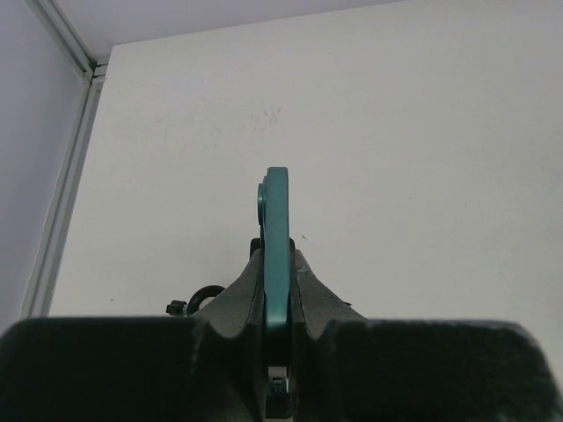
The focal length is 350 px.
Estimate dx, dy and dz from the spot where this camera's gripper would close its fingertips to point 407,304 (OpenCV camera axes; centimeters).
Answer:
(12.7, 7.2, 19.9)

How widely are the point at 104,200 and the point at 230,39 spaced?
1.139 feet

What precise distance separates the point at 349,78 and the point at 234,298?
1.621 feet

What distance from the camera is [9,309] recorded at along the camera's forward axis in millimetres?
405

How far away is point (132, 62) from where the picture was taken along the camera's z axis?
23.22 inches

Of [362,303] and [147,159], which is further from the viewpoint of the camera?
[147,159]

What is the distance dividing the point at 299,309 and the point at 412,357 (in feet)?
0.17

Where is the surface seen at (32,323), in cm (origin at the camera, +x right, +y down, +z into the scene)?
(-2.5, 1.1, 3.4)

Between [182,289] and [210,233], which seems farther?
[210,233]

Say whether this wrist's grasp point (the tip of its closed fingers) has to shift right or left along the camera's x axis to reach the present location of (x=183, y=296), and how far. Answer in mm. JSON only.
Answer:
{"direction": "left", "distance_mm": 108}

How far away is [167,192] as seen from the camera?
1.470 ft

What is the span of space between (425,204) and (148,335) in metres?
0.41

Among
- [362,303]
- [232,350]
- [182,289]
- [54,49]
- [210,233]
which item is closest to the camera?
[232,350]

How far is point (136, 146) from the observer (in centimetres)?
49.4

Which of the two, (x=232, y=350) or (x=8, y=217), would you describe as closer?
(x=232, y=350)

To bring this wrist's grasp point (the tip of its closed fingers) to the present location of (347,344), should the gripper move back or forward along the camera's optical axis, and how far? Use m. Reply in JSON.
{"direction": "back", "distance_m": 0.116}

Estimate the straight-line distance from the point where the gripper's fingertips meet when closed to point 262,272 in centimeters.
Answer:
3.8

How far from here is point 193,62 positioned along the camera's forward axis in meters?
0.57

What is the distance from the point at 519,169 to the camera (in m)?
0.41

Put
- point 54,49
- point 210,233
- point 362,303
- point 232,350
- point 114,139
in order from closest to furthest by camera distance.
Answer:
point 232,350 < point 362,303 < point 210,233 < point 114,139 < point 54,49

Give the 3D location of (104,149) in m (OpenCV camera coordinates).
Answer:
(-0.261, -0.098, 0.499)

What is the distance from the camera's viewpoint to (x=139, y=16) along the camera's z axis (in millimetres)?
582

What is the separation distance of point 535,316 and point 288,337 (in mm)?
343

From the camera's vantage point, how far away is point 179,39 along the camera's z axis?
1.990 feet

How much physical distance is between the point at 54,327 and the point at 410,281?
365mm

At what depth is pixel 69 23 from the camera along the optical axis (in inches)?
22.53

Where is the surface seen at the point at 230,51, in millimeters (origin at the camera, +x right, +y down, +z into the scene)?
(-88, -277, 575)
